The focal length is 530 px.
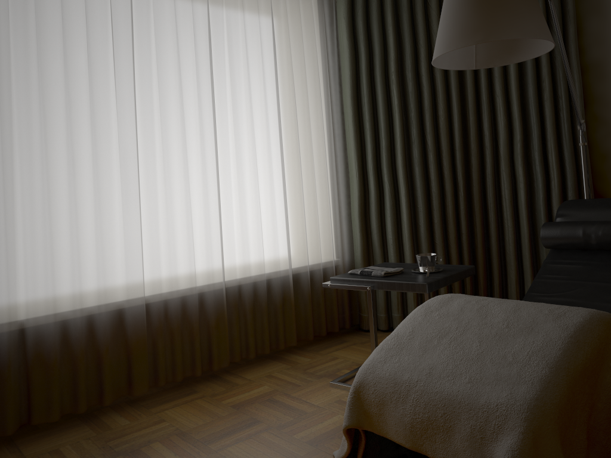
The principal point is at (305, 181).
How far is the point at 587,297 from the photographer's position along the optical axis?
7.35 feet

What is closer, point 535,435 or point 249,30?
point 535,435

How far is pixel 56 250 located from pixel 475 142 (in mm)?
2510

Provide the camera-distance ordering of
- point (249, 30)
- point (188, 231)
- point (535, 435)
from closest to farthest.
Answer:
point (535, 435)
point (188, 231)
point (249, 30)

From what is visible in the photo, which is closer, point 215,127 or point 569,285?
point 569,285

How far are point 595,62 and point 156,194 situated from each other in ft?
9.54

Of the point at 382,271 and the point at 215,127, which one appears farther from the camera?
the point at 215,127

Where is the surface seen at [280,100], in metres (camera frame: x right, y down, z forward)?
(-0.15, -0.49, 3.20)

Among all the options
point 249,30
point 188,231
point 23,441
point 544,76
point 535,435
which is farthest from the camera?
point 544,76

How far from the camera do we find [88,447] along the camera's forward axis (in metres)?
2.06

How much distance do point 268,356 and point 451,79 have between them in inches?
81.5

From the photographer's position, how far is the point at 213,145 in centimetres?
285

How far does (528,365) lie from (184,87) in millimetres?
2087

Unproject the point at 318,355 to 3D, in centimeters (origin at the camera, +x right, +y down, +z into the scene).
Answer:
(7, 99, 301)

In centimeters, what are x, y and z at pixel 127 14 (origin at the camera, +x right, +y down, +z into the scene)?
(-87, -82, 257)

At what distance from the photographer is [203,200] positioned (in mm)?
2775

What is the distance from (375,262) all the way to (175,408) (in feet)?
5.14

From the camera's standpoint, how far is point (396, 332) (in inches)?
70.9

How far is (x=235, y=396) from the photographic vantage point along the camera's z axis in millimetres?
2474

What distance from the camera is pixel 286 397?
7.95ft

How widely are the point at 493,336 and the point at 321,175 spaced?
1.91 meters

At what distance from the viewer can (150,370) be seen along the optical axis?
258cm

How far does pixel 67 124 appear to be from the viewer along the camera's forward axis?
2.35 metres
